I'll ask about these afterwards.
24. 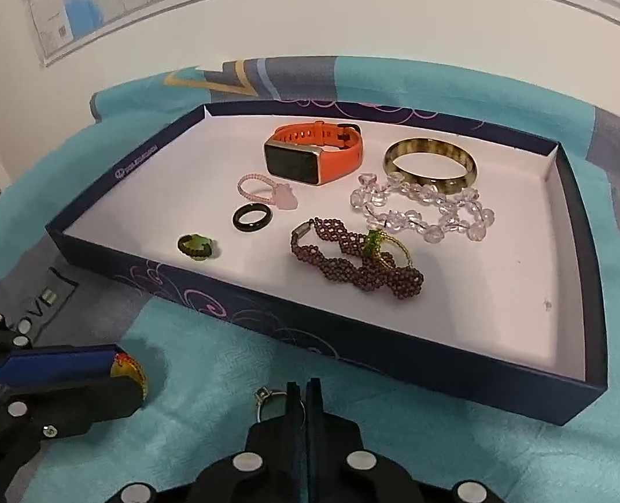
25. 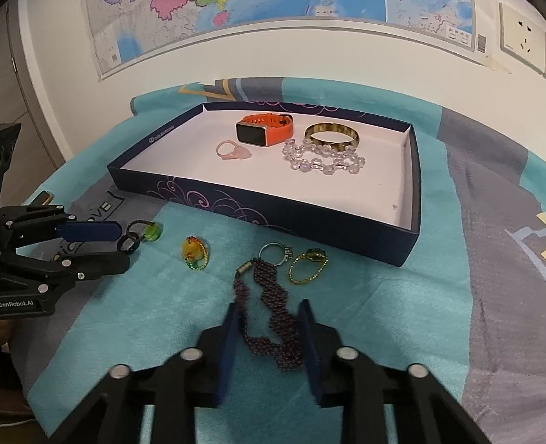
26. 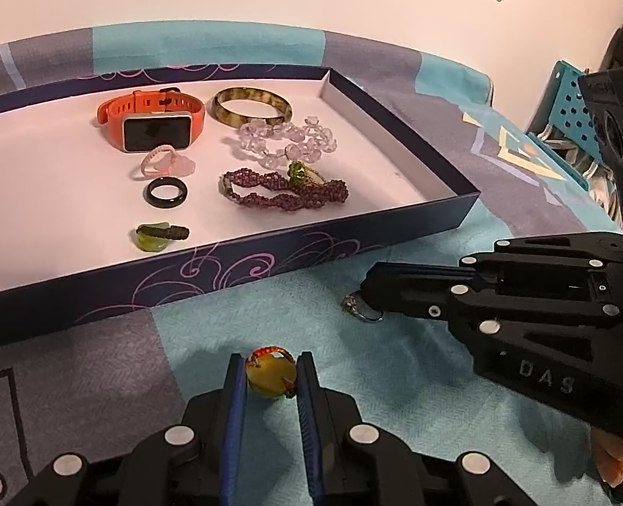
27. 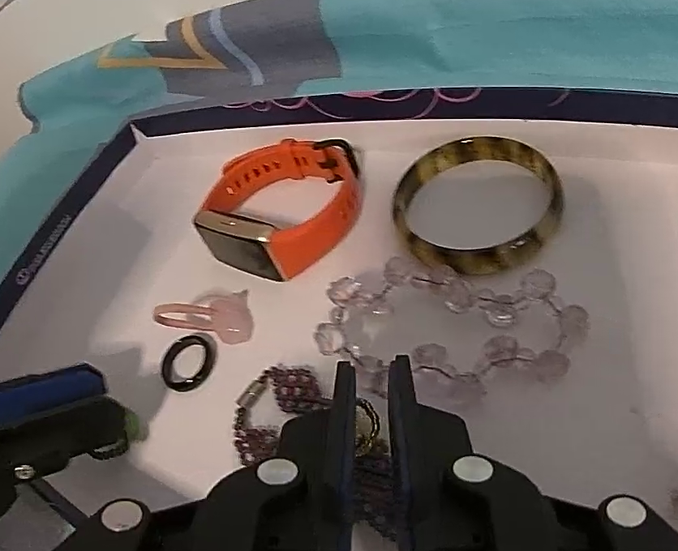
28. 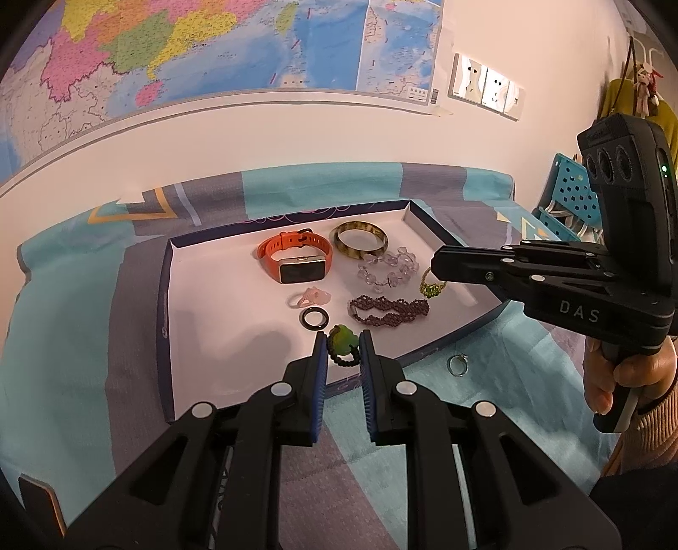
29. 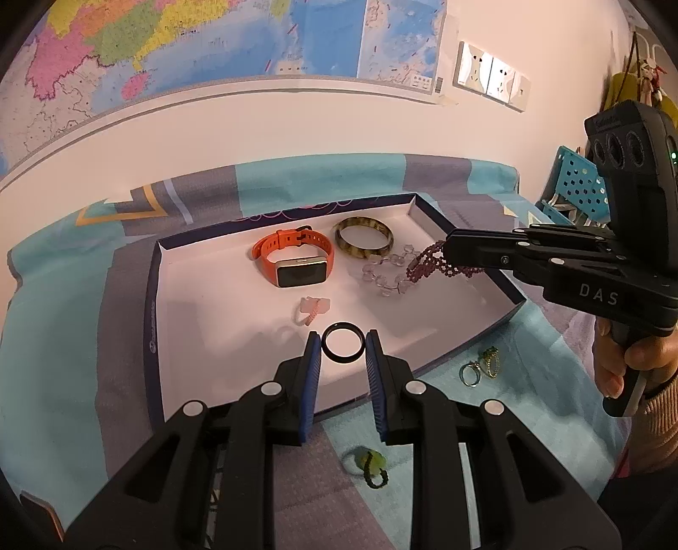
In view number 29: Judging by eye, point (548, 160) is 0.573 meters from the camera.
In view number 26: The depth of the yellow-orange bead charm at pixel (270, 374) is 0.118 meters.
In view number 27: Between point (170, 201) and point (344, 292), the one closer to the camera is point (344, 292).
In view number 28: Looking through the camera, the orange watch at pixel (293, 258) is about 0.226 meters away.
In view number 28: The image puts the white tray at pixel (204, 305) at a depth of 0.204 meters.
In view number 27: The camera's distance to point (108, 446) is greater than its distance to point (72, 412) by 0.024 meters.
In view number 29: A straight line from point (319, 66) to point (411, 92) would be 0.147 meters long.
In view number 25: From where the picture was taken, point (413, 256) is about 0.140 meters away.
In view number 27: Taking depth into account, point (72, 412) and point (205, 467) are 0.046 meters apart.
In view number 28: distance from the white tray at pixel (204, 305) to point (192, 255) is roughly 0.069 meters
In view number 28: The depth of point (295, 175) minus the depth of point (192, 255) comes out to 0.100 meters.
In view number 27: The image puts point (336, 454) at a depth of 0.085 meters.
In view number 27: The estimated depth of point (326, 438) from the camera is 0.090 meters.
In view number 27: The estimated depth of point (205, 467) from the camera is 0.148 meters.
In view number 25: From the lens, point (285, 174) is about 0.213 meters away.
